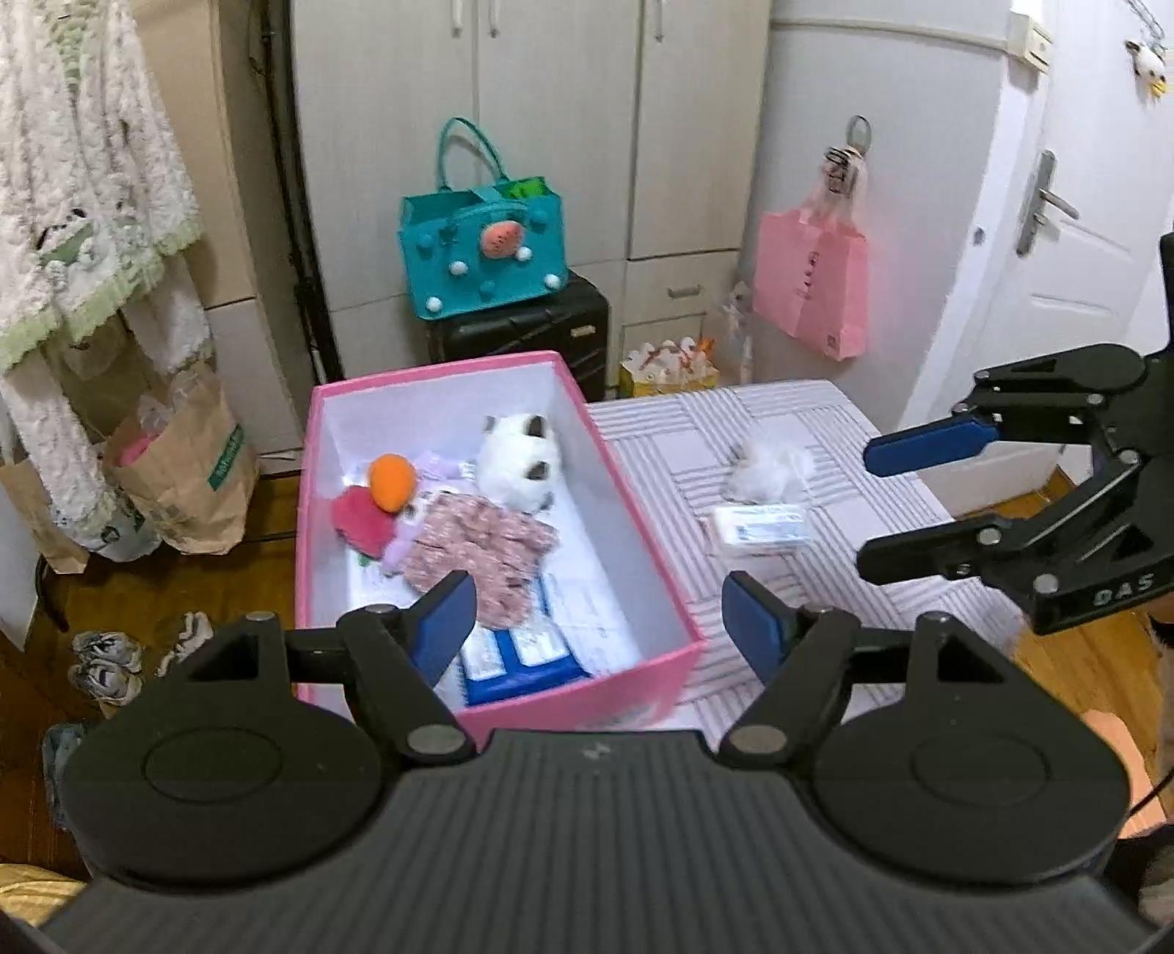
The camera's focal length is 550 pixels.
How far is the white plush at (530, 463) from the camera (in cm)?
45.1
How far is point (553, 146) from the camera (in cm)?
101.0
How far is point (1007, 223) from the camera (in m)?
0.713
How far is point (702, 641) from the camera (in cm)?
26.0
